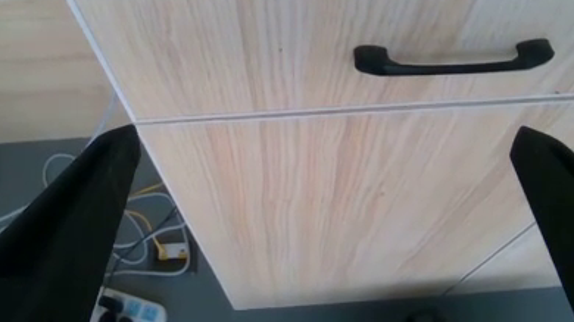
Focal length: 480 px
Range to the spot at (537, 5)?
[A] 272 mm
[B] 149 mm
[A]
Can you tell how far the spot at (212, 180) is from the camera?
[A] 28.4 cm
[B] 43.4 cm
[B]
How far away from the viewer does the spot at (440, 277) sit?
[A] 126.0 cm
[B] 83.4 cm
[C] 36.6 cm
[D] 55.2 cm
[B]
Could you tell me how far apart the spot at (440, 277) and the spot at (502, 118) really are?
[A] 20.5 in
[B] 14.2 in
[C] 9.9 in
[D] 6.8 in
[A]
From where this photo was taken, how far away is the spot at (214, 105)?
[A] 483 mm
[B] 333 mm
[B]
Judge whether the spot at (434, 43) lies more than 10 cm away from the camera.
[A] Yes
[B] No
[A]
